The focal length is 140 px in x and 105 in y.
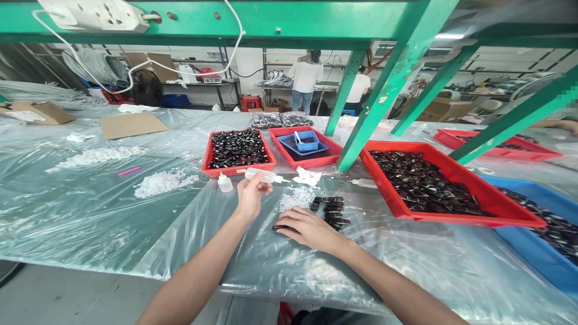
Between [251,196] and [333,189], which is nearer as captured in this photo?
[251,196]

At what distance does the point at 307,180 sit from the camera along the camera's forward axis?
492 mm

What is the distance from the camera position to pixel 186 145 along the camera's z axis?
0.675 meters

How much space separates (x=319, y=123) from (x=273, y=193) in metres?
0.753

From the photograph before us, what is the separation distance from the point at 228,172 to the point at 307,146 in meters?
0.357

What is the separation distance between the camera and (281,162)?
59.9 cm

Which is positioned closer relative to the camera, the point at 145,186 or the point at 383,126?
the point at 145,186

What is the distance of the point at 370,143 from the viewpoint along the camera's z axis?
0.630 metres

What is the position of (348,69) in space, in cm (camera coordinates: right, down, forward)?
(21.9, -46.5, 56.1)

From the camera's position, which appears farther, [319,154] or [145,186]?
[319,154]

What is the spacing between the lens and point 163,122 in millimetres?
896

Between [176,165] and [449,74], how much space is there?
1.128m

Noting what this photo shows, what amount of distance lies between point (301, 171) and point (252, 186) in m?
0.236

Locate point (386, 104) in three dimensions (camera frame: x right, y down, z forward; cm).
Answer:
(22.1, -17.6, 34.9)

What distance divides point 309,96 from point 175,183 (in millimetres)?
2619

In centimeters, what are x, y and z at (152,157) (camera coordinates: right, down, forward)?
(-59.1, -2.9, 58.0)

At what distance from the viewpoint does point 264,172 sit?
317 millimetres

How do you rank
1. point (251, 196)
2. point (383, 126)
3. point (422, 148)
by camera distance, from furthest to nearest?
1. point (383, 126)
2. point (422, 148)
3. point (251, 196)

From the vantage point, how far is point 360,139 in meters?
0.425

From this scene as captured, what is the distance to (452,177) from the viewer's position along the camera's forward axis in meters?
0.474

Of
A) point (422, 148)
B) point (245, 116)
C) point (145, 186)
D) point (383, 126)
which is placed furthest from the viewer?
point (245, 116)

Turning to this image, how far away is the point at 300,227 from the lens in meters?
0.296

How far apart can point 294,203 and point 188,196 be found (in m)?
0.322
